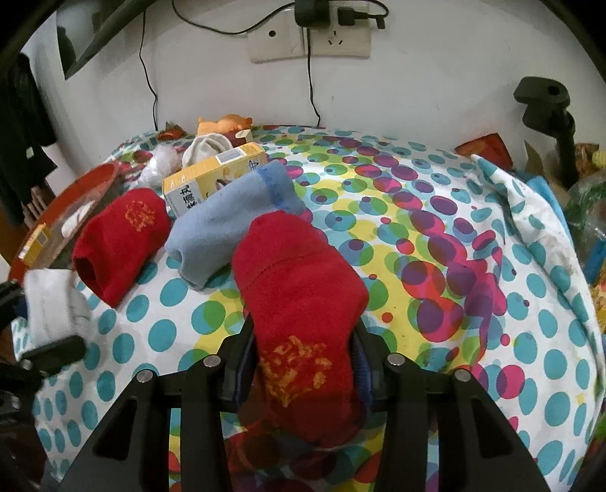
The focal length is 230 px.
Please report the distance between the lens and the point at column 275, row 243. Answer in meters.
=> 0.107
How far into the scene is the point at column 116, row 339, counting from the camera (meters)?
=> 0.127
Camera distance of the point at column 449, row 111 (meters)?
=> 0.216
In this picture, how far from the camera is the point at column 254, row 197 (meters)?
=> 0.141
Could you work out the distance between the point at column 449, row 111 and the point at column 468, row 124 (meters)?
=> 0.032
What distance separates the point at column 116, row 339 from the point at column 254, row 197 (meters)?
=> 0.151
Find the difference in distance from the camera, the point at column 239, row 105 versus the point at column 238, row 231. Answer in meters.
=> 0.182
